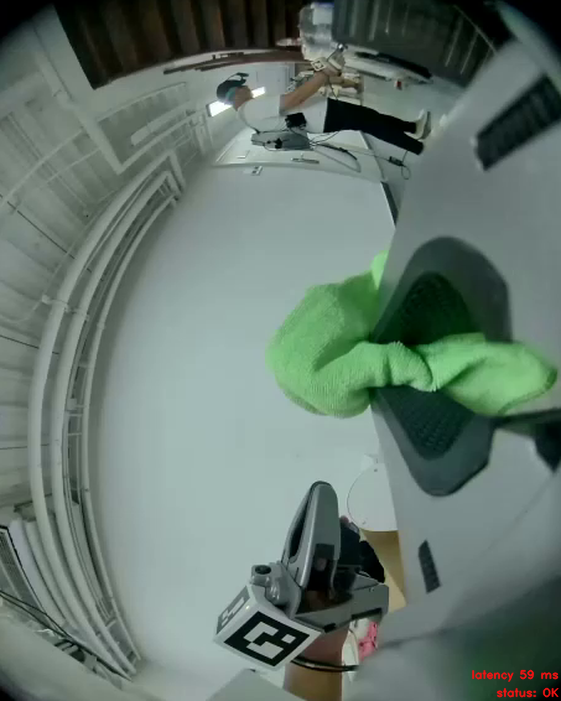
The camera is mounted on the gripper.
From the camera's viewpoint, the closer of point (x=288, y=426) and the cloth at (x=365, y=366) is the cloth at (x=365, y=366).
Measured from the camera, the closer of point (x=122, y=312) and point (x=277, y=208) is point (x=122, y=312).
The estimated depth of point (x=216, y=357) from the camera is 108.4 cm.
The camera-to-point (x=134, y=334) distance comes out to 113.7 cm.
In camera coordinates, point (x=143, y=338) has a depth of 112.8 cm.
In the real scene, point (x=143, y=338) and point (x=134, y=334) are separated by 9.6 cm, point to point.
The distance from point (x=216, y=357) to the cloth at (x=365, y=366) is 108.2 cm.
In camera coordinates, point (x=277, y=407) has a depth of 100.3 cm.
